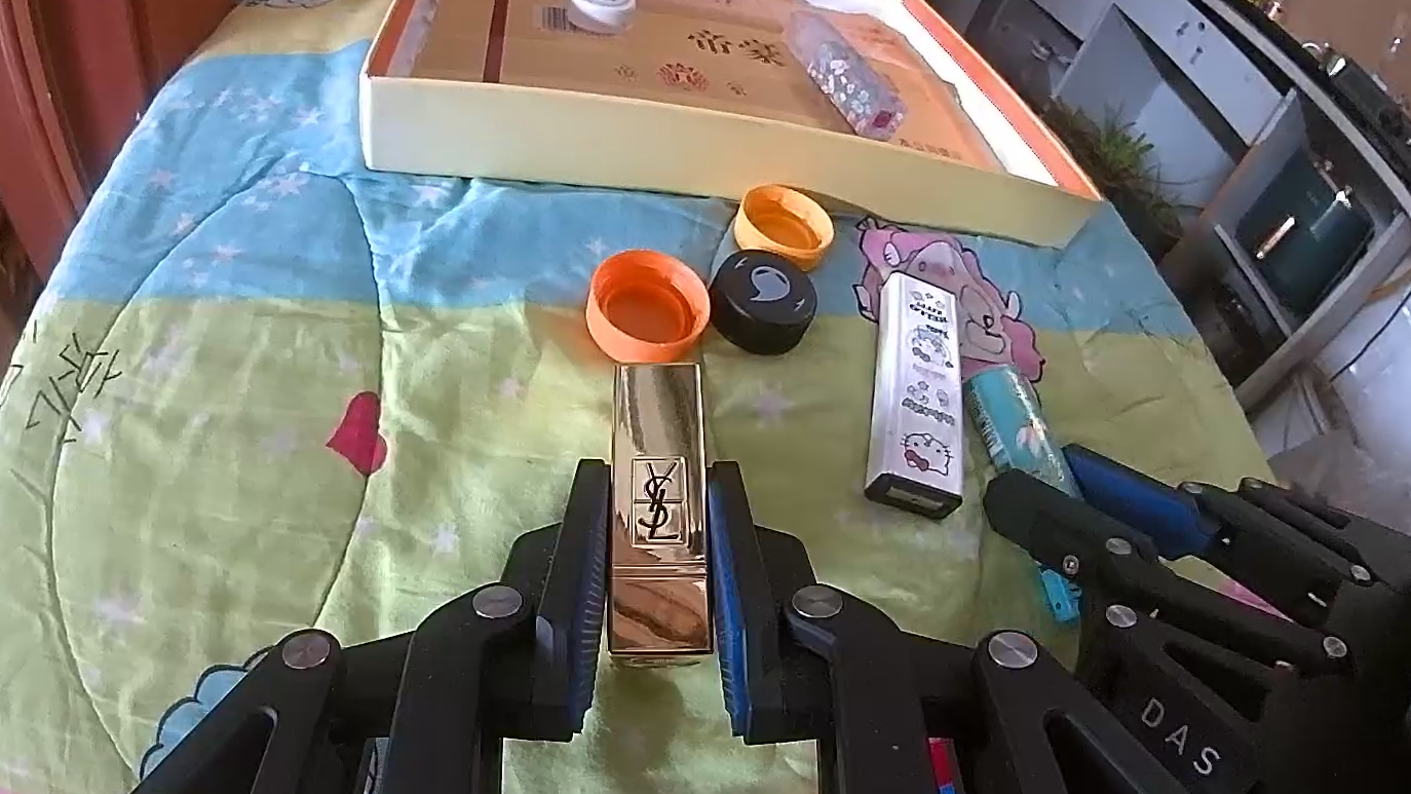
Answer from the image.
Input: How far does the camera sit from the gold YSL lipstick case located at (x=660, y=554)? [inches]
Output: I'd estimate 4.2 in.
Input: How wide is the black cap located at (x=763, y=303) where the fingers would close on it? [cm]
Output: roughly 2.9 cm
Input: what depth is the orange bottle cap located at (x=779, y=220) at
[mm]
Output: The camera is 201 mm from the orange bottle cap located at (x=779, y=220).
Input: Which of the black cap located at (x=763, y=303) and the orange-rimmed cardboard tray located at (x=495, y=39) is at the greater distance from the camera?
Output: The farther one is the orange-rimmed cardboard tray.
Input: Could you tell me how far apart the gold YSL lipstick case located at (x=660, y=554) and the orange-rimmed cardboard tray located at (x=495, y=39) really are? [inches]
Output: About 8.4 in, straight-line.
